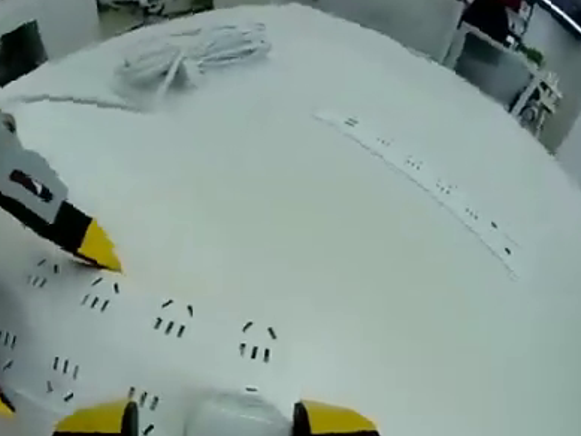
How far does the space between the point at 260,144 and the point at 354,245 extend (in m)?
0.129

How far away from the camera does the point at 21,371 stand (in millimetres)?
109

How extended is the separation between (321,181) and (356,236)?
0.060 m

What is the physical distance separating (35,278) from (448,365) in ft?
0.940

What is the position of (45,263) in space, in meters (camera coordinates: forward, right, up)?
(0.152, -0.151, -0.024)

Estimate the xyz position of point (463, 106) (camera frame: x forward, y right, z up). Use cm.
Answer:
(52.8, 34.8, 22.6)

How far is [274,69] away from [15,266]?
0.394 metres

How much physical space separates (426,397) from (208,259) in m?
0.177

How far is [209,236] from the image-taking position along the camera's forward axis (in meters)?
0.214

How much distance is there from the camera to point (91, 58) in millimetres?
396

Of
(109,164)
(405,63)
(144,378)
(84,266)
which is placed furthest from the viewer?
(405,63)

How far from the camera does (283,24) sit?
1.989 ft

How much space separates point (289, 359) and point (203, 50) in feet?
1.216

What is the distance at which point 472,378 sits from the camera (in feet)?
0.621

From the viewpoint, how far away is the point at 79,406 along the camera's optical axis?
0.110m

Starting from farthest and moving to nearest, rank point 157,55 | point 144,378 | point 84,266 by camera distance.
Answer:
point 157,55 → point 84,266 → point 144,378

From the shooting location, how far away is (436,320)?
0.697 ft

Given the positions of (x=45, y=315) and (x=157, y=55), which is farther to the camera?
(x=157, y=55)

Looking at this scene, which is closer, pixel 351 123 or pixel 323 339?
pixel 323 339

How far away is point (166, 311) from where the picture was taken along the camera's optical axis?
154 mm

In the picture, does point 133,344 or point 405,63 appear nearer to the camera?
point 133,344

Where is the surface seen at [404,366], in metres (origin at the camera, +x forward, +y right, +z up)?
(0.184, 0.080, -0.093)

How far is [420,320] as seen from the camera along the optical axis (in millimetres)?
209
